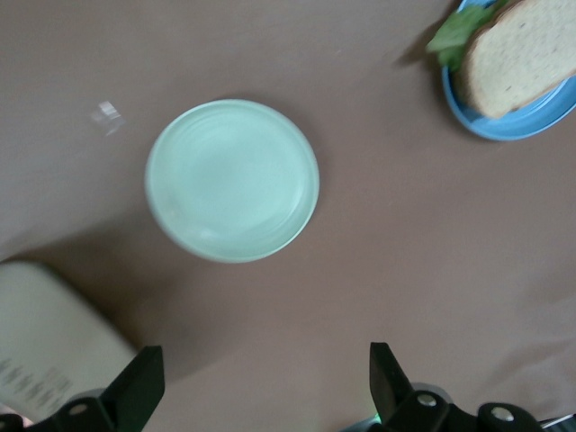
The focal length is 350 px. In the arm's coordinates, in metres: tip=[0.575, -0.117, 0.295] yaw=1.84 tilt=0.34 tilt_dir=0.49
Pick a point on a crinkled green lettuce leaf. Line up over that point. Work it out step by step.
Crinkled green lettuce leaf: pixel (448, 42)
Going straight down, the gripper lands at: (262, 174)
Error right in the image ≈ 0.197 m
Error up in the image ≈ 0.141 m
Image right, in the arm's axes = (cos(yaw), sin(yaw)) = (cos(1.84), sin(1.84)) = (-0.266, 0.964)
Image up, in the arm's axes = (-sin(yaw), cos(yaw)) = (-0.964, -0.266)
Move = error right × image right + error up × image up = 0.197 × (-0.266, 0.964) + 0.141 × (-0.964, -0.266) = (-0.188, 0.152) m
Goal = tip + move = (0.575, -0.117) + (-0.188, 0.152) = (0.387, 0.035) m
Length of the move = √((-0.188)² + 0.152²) = 0.242 m
Lined up before the move (within 0.02 m)? 0.242 ≥ 0.02, so no
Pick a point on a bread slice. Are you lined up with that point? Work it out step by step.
Bread slice: pixel (518, 56)
Going straight down, the gripper lands at: (262, 174)
Error right in the image ≈ 0.269 m
Error up in the image ≈ 0.127 m
Image right, in the arm's axes = (cos(yaw), sin(yaw)) = (cos(1.84), sin(1.84)) = (-0.266, 0.964)
Image up, in the arm's axes = (-sin(yaw), cos(yaw)) = (-0.964, -0.266)
Move = error right × image right + error up × image up = 0.269 × (-0.266, 0.964) + 0.127 × (-0.964, -0.266) = (-0.194, 0.226) m
Goal = tip + move = (0.575, -0.117) + (-0.194, 0.226) = (0.381, 0.109) m
Length of the move = √((-0.194)² + 0.226²) = 0.298 m
Lined up (within 0.02 m)? 0.298 ≥ 0.02, so no
